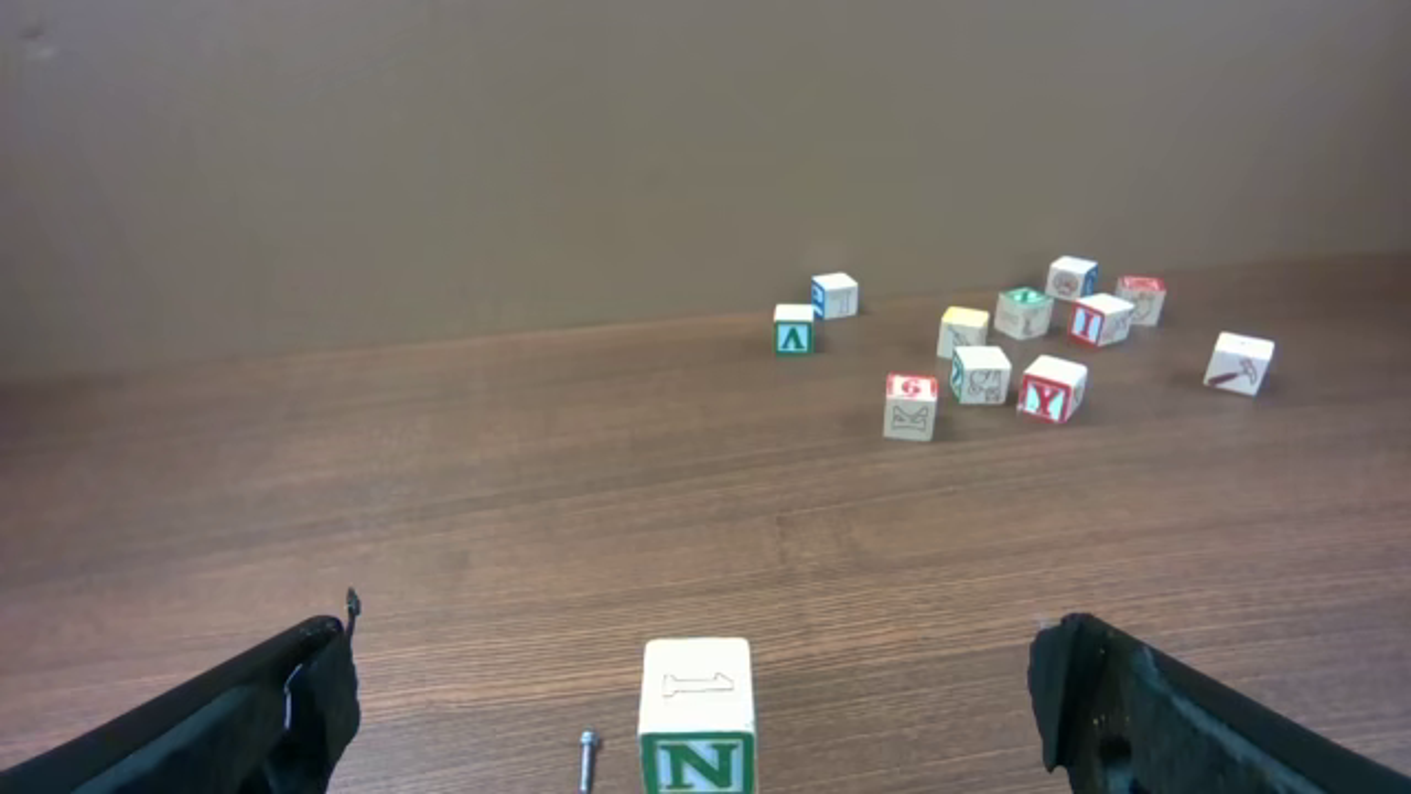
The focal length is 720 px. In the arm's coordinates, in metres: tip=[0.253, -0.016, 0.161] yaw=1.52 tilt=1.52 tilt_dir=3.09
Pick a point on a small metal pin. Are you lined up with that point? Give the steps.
Small metal pin: pixel (587, 757)
Where the gripper would land, going straight down: below the picture
Error right in the picture ≈ -0.052 m
Error up in the picture ≈ 0.103 m
Picture right, in the arm's axes = (cos(yaw), sin(yaw)) = (cos(1.52), sin(1.52)) = (0.051, 0.999)
Picture up, in the arm's axes = (-sin(yaw), cos(yaw)) = (-0.999, 0.051)
Move = error right × picture right + error up × picture up = -0.052 × (0.051, 0.999) + 0.103 × (-0.999, 0.051) = (-0.106, -0.047) m
Goal = tip + move = (0.253, -0.016) + (-0.106, -0.047) = (0.147, -0.063) m
Distance to move = √((-0.106)² + (-0.047)²) = 0.116 m
Lined up (within 0.02 m)? 0.116 ≥ 0.02, so no
